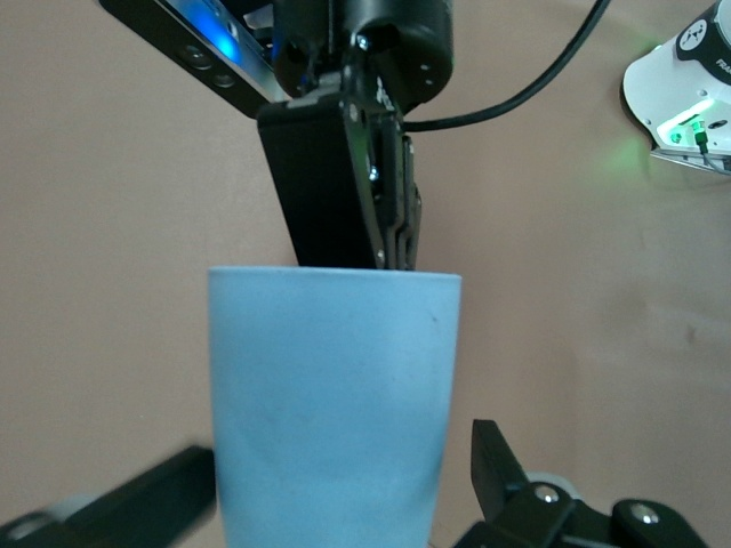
Query: Let me know the depth of pixel (656, 393).
[1] 57.9 cm [2] 463.7 cm [3] 231.7 cm [4] 115.8 cm
Result: [1]
Query: What's the range from the camera to pixel (240, 475)?
[1] 5.6 cm [2] 12.0 cm
Result: [2]
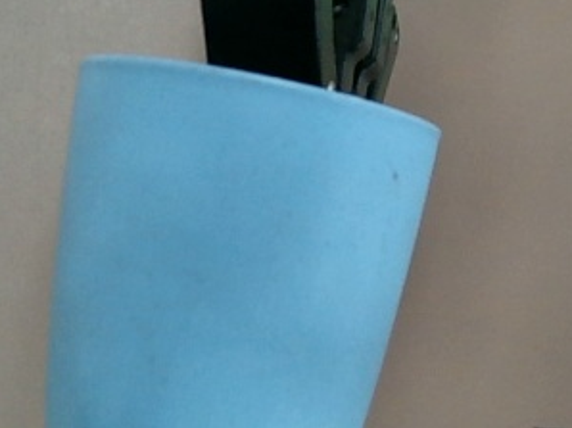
Query: Let me know the depth of pixel (323, 388).
[1] 3.1 cm [2] 14.0 cm [3] 1.4 cm [4] 6.6 cm
Result: [2]
Query: What's the range from the camera to pixel (528, 319)?
[1] 112.4 cm [2] 57.7 cm
Result: [2]
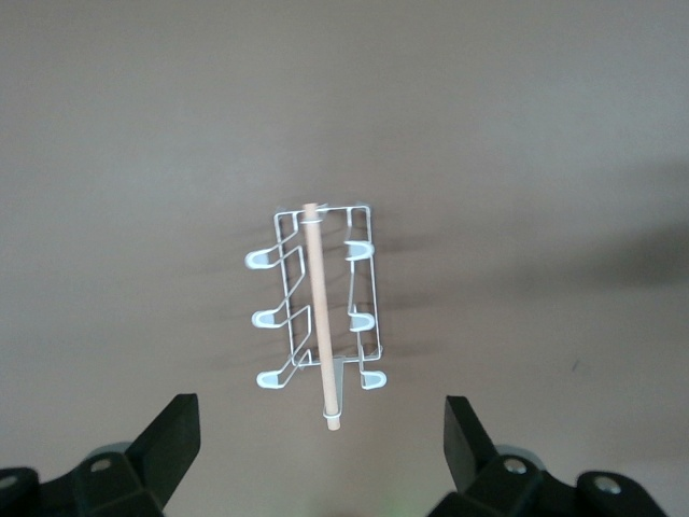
Query: Let me know the depth of pixel (422, 171).
[1] 58.4 cm [2] 30.9 cm
Result: [1]
Query: What's the range from the camera to pixel (341, 99)?
[1] 56.8 cm [2] 103.7 cm [3] 31.1 cm
Result: [1]
